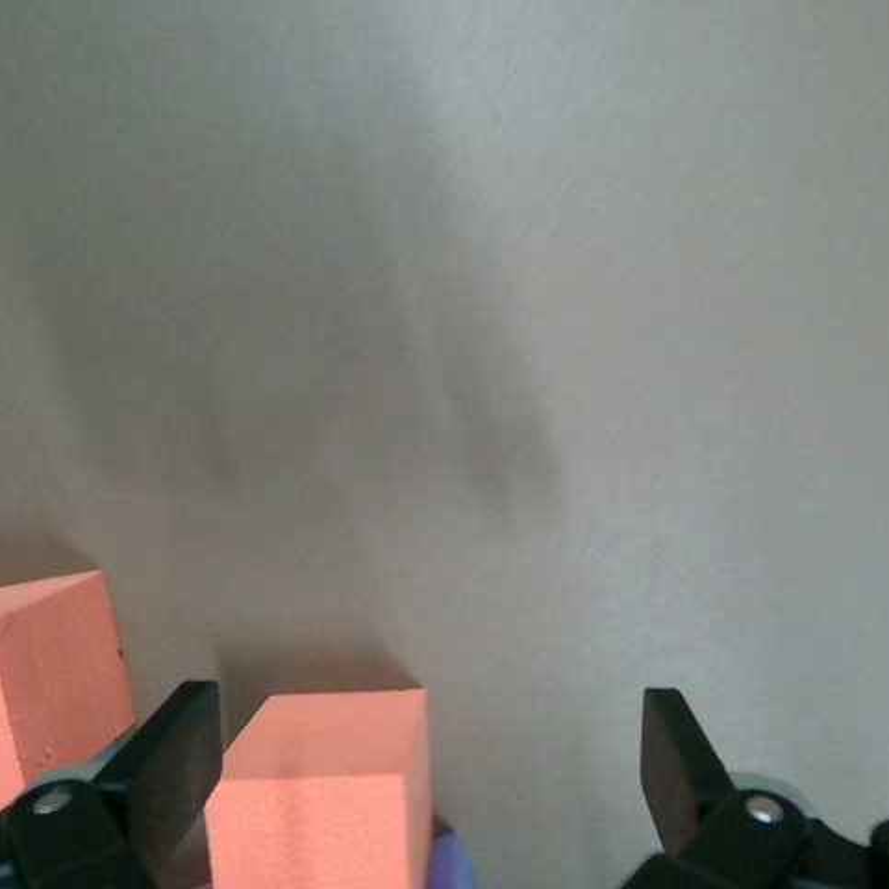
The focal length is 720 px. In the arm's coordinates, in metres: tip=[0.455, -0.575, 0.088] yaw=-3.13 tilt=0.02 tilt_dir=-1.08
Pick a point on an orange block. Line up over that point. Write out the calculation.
Orange block: at (321, 797)
Where the gripper would land: (453, 605)
Gap right in the picture: about -0.032 m
Gap up in the picture: about -0.031 m
Picture right, in the arm's axes = (cos(yaw), sin(yaw)) = (cos(-3.13), sin(-3.13)) = (-1.000, -0.012)
Picture up, in the arm's axes = (-sin(yaw), cos(yaw)) = (0.012, -1.000)
Move = gap right * picture right + gap up * picture up = -0.032 * (-1.000, -0.012) + (-0.031) * (0.012, -1.000) = (0.032, 0.031) m
New position = tip + move = (0.455, -0.575) + (0.032, 0.031) = (0.487, -0.544) m
Distance to move = sqrt(0.032^2 + 0.031^2) = 0.045 m
Lined up before the move (within 0.02 m)? 0.045 >= 0.02, so no
